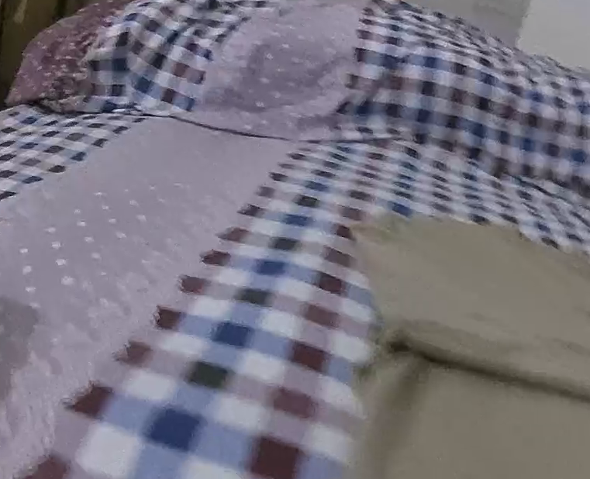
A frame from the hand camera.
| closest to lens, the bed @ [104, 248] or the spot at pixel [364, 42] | bed @ [104, 248] |
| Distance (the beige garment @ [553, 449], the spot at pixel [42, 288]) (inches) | 14.5 |
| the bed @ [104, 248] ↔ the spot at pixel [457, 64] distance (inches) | 24.3 |
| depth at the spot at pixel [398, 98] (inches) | 29.5 |
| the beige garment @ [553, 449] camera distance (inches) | 9.4 |
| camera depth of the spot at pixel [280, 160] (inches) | 24.6 |
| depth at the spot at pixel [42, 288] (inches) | 12.6 |
